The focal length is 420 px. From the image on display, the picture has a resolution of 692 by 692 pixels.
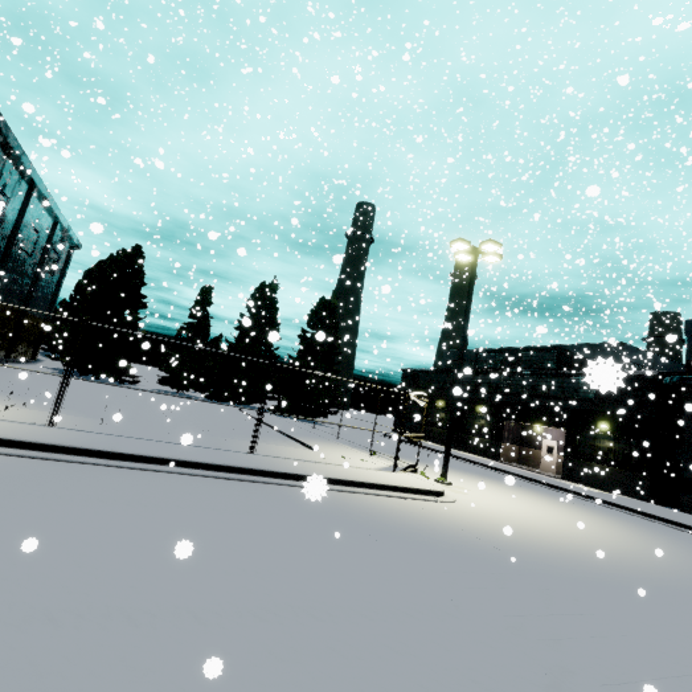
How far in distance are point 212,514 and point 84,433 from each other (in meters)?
6.11

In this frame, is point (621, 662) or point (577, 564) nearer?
point (621, 662)

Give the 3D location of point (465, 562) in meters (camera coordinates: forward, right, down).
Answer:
(8.08, 2.21, 3.98)

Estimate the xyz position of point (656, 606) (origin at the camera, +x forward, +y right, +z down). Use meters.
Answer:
(7.72, 5.51, 4.59)

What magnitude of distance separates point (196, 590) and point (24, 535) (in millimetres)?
2480

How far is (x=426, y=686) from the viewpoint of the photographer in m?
4.17

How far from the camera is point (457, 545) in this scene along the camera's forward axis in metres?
9.09

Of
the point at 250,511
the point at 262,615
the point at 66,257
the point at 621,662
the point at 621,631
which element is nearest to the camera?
the point at 262,615

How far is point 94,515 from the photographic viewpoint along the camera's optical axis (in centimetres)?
684

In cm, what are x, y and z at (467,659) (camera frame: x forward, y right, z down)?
(477, 131, 335)

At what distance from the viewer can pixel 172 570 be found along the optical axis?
18.0 feet

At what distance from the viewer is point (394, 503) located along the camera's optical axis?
12.1 m

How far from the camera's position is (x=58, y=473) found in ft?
28.6

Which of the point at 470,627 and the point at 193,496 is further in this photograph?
the point at 193,496

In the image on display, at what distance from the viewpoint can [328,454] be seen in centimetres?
1768

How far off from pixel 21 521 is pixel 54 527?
0.44 meters

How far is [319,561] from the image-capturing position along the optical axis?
6744 millimetres

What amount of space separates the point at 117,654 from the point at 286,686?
1.45 meters

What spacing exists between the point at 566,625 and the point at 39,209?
50.5m

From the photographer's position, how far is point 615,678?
16.5 ft

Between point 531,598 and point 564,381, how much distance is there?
28592mm

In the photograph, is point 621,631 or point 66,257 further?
point 66,257

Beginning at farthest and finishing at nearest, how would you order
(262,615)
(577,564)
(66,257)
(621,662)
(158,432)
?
(66,257) > (158,432) > (577,564) > (621,662) > (262,615)
